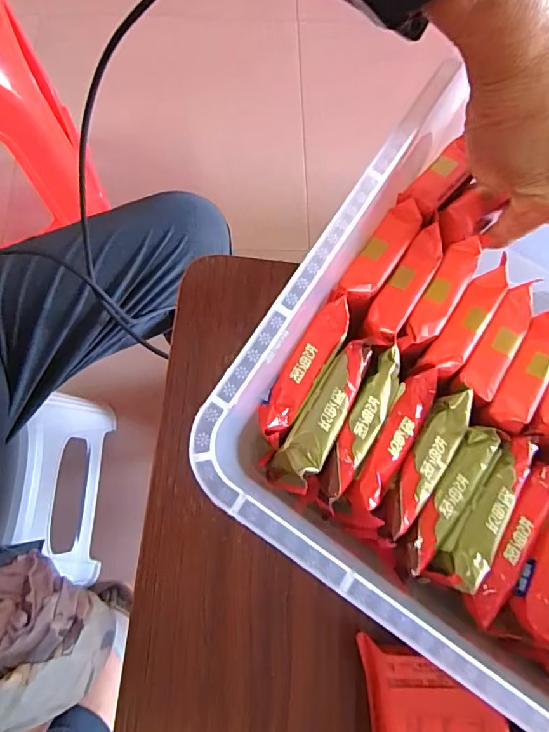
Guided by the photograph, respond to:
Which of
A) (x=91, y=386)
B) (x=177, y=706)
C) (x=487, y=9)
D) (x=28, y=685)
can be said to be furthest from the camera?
(x=91, y=386)

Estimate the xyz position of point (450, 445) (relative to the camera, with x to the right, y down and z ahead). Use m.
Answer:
(0.086, 0.038, 0.260)

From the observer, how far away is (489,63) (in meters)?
0.201

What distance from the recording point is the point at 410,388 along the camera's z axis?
273mm

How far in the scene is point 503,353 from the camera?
0.954 ft

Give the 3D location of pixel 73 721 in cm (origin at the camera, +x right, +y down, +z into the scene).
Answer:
(-20.6, 35.5, 49.8)

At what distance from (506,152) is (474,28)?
63 mm

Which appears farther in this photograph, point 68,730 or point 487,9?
point 68,730

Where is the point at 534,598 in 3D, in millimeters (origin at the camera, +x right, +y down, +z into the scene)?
(119, 107, 252)

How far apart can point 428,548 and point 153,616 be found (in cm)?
16.1

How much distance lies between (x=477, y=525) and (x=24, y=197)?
1.002 metres

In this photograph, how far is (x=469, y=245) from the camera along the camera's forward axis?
0.297 meters

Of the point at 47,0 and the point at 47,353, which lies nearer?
the point at 47,353

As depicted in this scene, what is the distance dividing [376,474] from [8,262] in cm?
39.8

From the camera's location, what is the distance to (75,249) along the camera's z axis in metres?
0.454

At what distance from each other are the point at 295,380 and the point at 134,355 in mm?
634

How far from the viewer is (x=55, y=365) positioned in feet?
1.547

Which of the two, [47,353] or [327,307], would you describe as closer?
[327,307]

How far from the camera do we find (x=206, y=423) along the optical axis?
0.178 metres

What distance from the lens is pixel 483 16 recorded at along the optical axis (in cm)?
18.1

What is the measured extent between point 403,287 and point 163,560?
0.213 metres

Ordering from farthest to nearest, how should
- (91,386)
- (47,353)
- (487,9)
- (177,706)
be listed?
(91,386) > (47,353) > (177,706) > (487,9)

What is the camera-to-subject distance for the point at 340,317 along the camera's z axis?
271 millimetres
